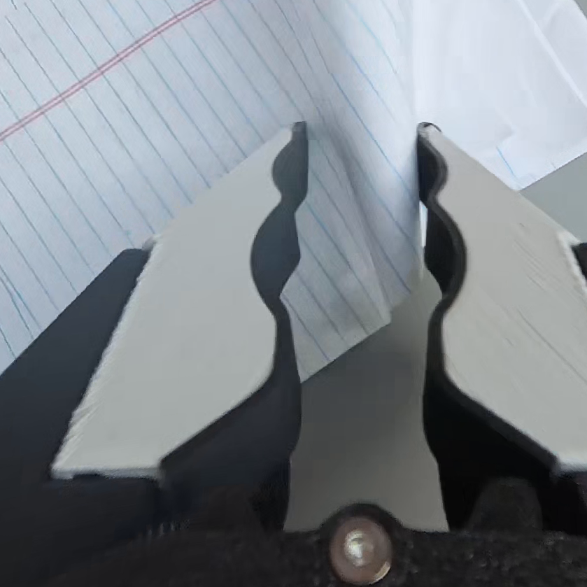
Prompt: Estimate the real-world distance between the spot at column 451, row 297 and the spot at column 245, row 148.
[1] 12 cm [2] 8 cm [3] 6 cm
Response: 2

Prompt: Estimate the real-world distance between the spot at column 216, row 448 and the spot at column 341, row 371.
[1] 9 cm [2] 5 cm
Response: 1

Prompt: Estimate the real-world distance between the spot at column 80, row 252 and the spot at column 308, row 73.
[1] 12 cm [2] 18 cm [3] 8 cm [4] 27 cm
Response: 3

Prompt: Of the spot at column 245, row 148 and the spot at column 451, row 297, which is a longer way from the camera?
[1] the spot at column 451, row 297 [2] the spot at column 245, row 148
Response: 2

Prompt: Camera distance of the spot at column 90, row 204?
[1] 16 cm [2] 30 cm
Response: 1

